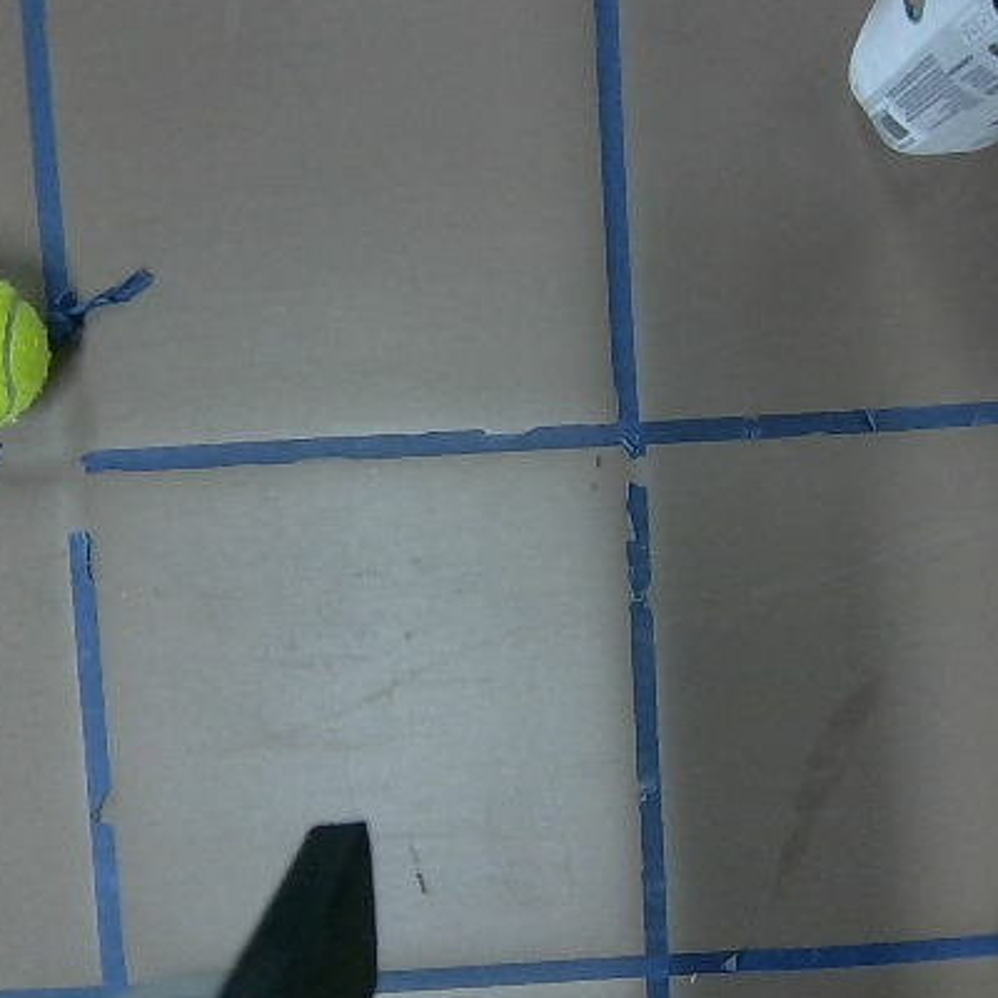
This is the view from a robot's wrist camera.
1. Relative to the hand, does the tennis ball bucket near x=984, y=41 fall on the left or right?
right
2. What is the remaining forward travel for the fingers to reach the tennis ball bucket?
~8.6 inches
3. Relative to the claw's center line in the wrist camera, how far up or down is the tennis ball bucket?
6.2 inches up
